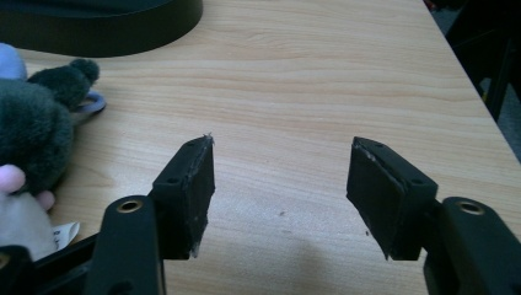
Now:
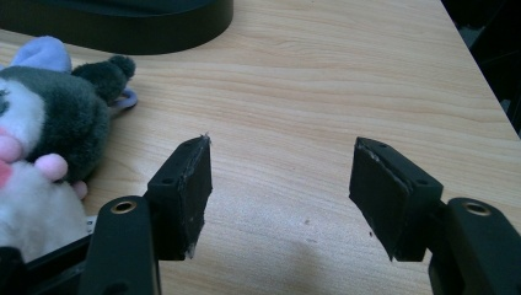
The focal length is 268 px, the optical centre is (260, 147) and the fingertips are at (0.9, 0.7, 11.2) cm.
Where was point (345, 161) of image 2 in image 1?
[319, 150]
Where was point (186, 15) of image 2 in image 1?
[151, 12]
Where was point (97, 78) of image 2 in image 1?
[56, 83]
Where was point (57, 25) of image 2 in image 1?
[9, 30]
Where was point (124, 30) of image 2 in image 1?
[86, 32]
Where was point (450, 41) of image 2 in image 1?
[422, 23]
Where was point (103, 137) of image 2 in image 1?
[66, 143]
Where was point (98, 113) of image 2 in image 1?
[58, 120]
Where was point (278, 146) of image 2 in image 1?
[251, 140]
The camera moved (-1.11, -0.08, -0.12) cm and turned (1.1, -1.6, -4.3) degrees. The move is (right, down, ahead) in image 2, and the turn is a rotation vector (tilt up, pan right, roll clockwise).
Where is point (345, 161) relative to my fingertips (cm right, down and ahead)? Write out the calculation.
Same point in image 1: (319, 150)
Lens distortion: small
Corrected for the turn = (319, 150) rotated by (-1.1, 1.6, 4.3) degrees = (326, 160)
Shift in x = 326 - 345 = -19 px
Pixels from centre = 326 - 260 = 66 px
Depth = (focal length × move right - pixels from centre × move ahead) / shift = (268 × (-1.11) - 66 × (-0.12)) / (-19) = (-297.48 - (-7.92)) / (-19) = -289.56 / (-19) = 15.2 cm
Right of the camera = (x - centre x) × depth / focal length = (345 - 260) × 15.2 / 268 = 4.8 cm
Down from the camera = (y - centre y) × depth / focal length = (161 - 147) × 15.2 / 268 = 0.8 cm
From the fingertips = (right, down, depth) - fingertips = (4.8, 0.8, 15.2) - (0.9, 0.7, 11.2) = (3.9, 0.1, 4.0) cm
Between the fingers? no
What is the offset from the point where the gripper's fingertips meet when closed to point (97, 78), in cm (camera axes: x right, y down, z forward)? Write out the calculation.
Same point in image 1: (56, 83)
Lens distortion: small
Corrected for the turn = (56, 83) rotated by (-1.1, 1.6, 4.3) degrees = (74, 75)
Shift in x = 74 - 97 = -23 px
Pixels from centre = 74 - 260 = -186 px
Depth = (focal length × move right - pixels from centre × move ahead) / shift = (268 × (-1.11) - (-186) × (-0.12)) / (-23) = (-297.48 - 22.32) / (-23) = -319.8 / (-23) = 13.9 cm
Right of the camera = (x - centre x) × depth / focal length = (97 - 260) × 13.9 / 268 = -8.5 cm
Down from the camera = (y - centre y) × depth / focal length = (78 - 147) × 13.9 / 268 = -3.6 cm
From the fingertips = (right, down, depth) - fingertips = (-8.5, -3.6, 13.9) - (0.9, 0.7, 11.2) = (-9.4, -4.3, 2.7) cm
Between the fingers? no
